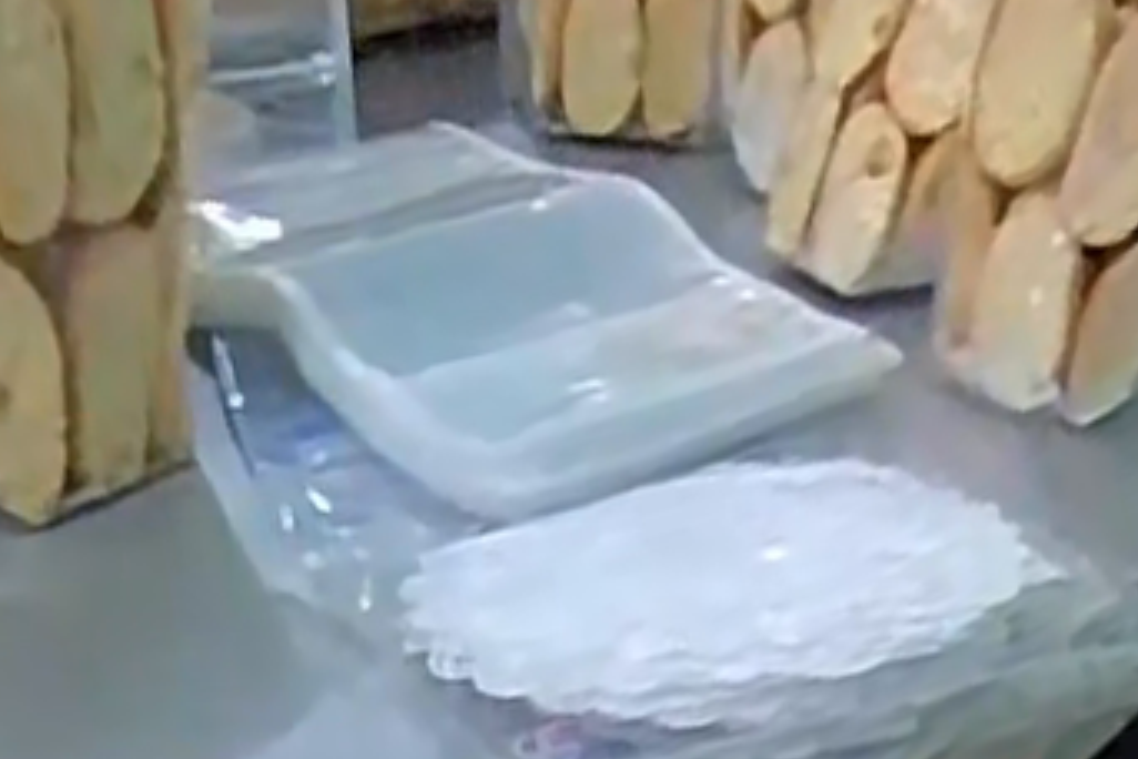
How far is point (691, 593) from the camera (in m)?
0.637
